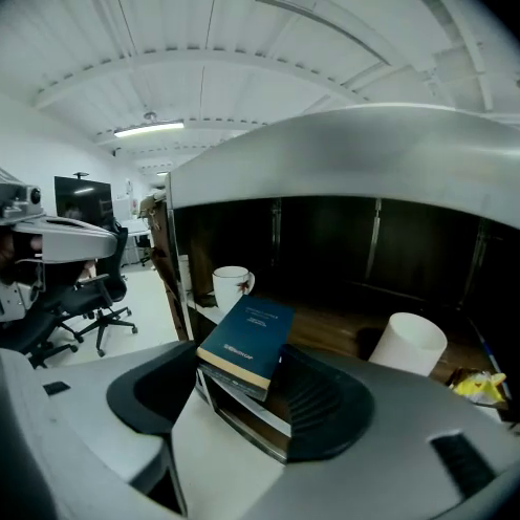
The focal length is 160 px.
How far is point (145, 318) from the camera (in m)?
1.469
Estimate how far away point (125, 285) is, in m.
1.274
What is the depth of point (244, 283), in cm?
31.2
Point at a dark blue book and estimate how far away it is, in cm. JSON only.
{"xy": [251, 341], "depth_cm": 9.8}
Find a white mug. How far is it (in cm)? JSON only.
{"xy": [233, 285], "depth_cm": 30.1}
